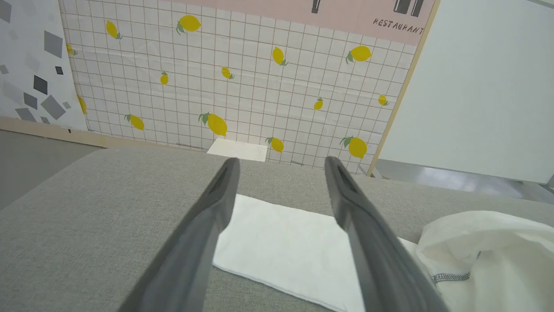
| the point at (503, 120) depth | 105.5 centimetres |
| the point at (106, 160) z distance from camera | 36.5 centimetres |
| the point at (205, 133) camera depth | 93.3 centimetres |
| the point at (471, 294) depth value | 22.3 centimetres |
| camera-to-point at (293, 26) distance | 72.5 centimetres |
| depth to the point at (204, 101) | 86.3 centimetres |
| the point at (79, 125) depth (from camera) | 92.8 centimetres |
